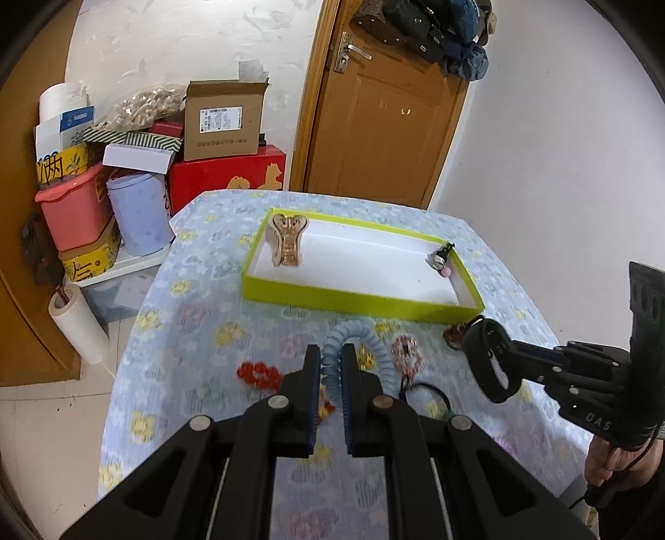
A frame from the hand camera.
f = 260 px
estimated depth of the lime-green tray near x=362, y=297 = 25.1 centimetres
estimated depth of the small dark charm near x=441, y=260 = 35.1 centimetres
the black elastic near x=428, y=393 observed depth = 20.8 centimetres
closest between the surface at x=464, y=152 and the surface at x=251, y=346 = The surface at x=251, y=346
